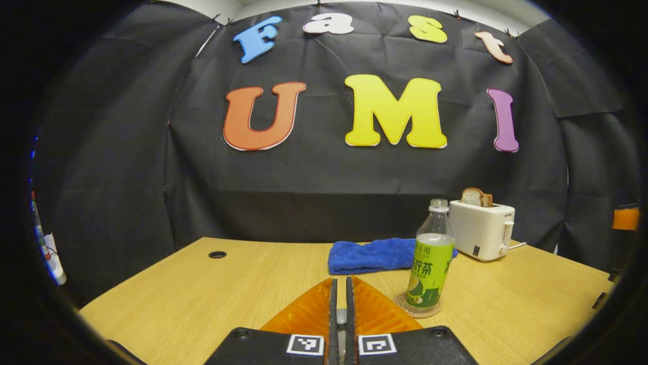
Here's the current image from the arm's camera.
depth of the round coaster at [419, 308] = 232mm
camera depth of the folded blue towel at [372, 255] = 439mm
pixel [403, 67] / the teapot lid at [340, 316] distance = 812mm
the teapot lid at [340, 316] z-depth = 77mm
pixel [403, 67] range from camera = 597mm
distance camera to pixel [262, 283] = 351mm
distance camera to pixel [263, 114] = 653mm
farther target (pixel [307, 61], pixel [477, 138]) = Pixel [307, 61]
